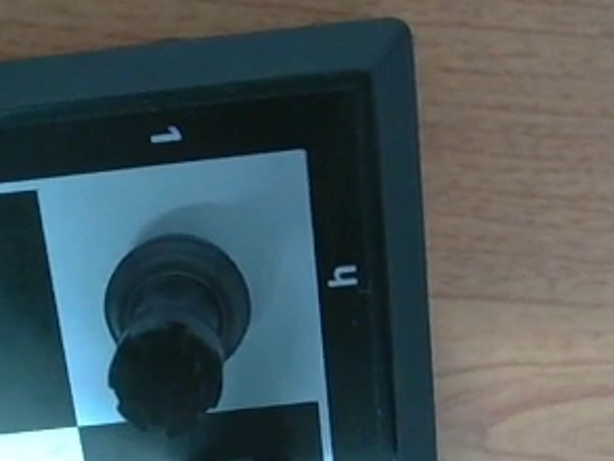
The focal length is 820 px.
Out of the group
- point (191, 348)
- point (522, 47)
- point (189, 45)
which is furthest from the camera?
point (522, 47)

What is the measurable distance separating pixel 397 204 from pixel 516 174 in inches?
1.04

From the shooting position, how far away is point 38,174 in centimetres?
9.7

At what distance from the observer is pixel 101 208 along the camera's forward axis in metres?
0.099

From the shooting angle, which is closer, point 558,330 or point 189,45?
point 189,45

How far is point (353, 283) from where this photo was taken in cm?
10.4

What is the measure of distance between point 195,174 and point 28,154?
0.020m

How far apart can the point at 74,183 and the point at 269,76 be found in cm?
2.7

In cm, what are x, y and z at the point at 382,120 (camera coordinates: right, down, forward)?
(0.9, -1.3, 10.0)

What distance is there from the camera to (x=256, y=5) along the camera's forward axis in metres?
0.112

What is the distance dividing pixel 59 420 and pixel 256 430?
2.6 cm

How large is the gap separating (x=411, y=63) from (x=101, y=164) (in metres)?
0.039

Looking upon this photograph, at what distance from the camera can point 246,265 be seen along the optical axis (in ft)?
0.335

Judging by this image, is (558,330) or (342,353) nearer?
(342,353)

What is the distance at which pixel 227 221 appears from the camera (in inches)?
3.96

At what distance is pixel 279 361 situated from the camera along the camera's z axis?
0.105 m

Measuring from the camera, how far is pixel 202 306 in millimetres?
89

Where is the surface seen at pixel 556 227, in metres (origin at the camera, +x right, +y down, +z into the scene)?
(0.036, 0.000, 0.123)

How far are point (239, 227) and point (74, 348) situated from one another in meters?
0.026

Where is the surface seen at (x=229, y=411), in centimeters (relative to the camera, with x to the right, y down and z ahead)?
(-1.0, 2.4, 10.6)

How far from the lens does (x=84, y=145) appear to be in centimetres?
9.7

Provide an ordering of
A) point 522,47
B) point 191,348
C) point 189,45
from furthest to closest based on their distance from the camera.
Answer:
point 522,47 → point 189,45 → point 191,348
